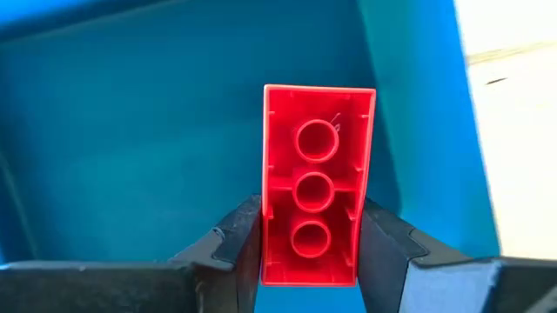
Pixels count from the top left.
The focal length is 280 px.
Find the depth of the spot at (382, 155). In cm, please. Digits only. 17.5
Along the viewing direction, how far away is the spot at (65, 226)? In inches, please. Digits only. 7.0
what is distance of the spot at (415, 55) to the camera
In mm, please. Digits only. 131
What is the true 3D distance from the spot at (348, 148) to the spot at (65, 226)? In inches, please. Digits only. 7.4
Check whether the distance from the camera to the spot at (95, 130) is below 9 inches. Yes.
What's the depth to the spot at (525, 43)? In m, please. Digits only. 0.170
